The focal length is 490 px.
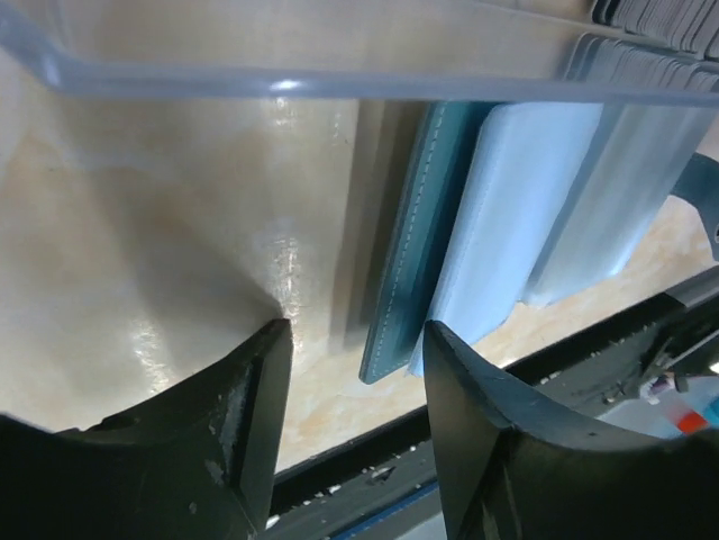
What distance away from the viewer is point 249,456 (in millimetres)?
96

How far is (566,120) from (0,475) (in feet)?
0.46

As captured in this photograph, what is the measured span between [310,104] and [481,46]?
0.05m

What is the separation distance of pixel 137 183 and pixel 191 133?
0.051 ft

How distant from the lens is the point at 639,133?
16.5 cm

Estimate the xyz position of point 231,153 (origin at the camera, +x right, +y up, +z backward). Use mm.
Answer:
(-28, 26, -107)

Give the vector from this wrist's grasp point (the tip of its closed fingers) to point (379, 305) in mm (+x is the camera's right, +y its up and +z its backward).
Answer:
(8, 8, -2)

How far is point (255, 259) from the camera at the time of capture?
12.9 centimetres

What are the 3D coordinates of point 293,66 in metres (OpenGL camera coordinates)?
(-0.014, 0.043, -0.102)

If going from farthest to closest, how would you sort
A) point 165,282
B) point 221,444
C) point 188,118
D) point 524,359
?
point 524,359
point 165,282
point 188,118
point 221,444

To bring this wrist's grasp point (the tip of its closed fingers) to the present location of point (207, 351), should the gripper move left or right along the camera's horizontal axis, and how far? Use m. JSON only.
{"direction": "left", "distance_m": 0.042}

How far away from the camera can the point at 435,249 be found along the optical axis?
0.14 metres

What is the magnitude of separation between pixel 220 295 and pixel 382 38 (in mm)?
76

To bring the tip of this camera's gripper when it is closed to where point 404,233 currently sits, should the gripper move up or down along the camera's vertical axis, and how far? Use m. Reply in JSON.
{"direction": "up", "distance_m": 0.029}

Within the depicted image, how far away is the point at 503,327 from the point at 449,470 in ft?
0.46

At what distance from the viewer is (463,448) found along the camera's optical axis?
0.294ft

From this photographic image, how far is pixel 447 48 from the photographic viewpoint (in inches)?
4.70

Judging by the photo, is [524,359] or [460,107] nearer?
[460,107]

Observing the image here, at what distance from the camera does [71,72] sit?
0.270 ft

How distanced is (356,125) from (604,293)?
0.21 m

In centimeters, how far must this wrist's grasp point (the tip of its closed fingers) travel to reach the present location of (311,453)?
9.0

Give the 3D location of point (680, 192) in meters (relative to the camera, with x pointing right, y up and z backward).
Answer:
(0.138, 0.033, -0.209)

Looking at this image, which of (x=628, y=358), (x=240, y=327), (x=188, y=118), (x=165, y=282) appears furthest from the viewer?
(x=628, y=358)

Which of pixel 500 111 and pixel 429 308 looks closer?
pixel 500 111

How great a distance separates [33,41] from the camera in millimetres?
77

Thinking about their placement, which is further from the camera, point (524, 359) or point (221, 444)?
point (524, 359)

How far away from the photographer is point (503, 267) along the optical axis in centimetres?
16.3
